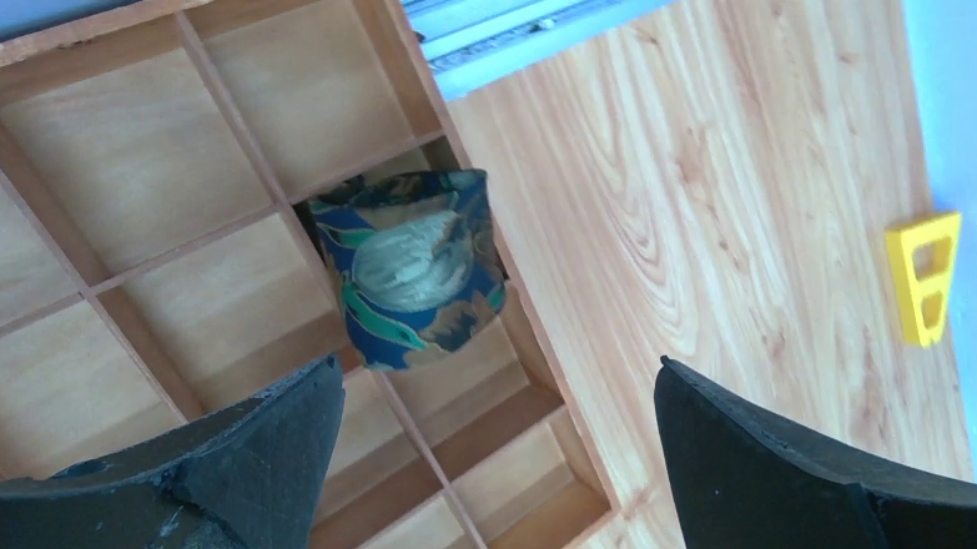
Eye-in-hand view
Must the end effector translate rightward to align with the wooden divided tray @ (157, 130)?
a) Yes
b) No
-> b
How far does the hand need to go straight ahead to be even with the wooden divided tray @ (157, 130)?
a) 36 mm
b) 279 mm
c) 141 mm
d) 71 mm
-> c
